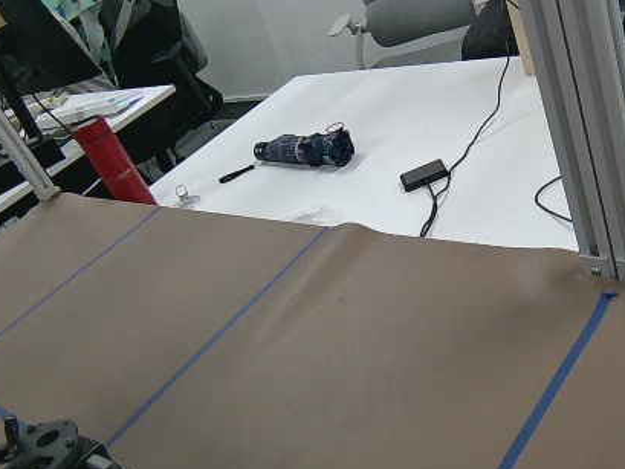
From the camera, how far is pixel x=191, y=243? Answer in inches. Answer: 40.8 inches
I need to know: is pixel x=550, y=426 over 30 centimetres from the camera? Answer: Yep
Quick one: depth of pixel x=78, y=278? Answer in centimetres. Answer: 110.1 centimetres
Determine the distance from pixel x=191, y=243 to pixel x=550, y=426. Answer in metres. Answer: 0.645 metres
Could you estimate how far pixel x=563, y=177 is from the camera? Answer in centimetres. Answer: 57.8 centimetres
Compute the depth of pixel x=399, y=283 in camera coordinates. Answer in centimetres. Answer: 74.7 centimetres
